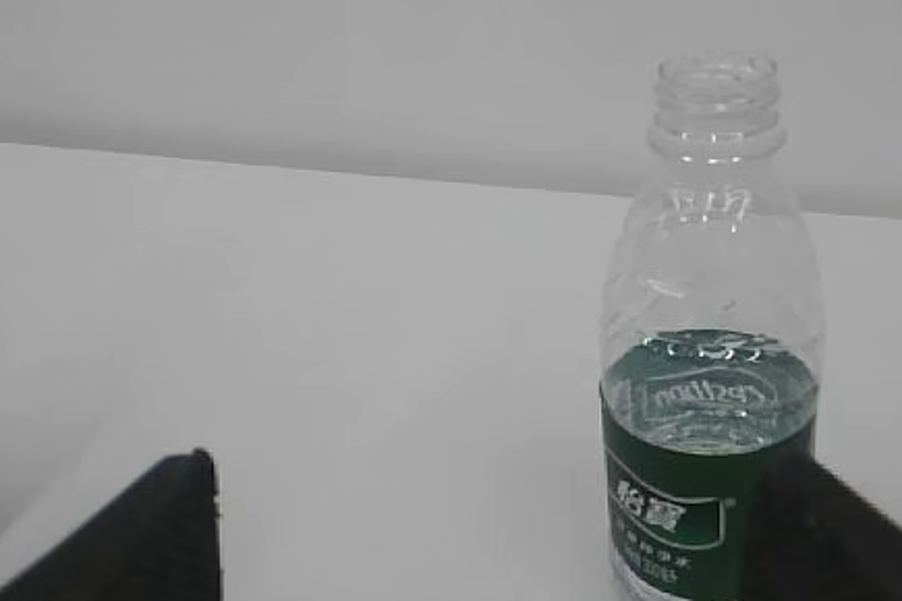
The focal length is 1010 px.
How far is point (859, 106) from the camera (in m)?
0.499
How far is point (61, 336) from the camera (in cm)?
46.9
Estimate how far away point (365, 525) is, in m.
0.349
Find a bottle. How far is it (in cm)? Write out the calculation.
Location: (712, 340)
Opposite edges: (602, 354), (822, 354)
Size in pixels = 822 − 602 = 220 px
True size ≈ 5.7 cm
Depth = focal length × true size ÷ size in pixels = 1010 × 5.7 ÷ 220 = 26.2 cm
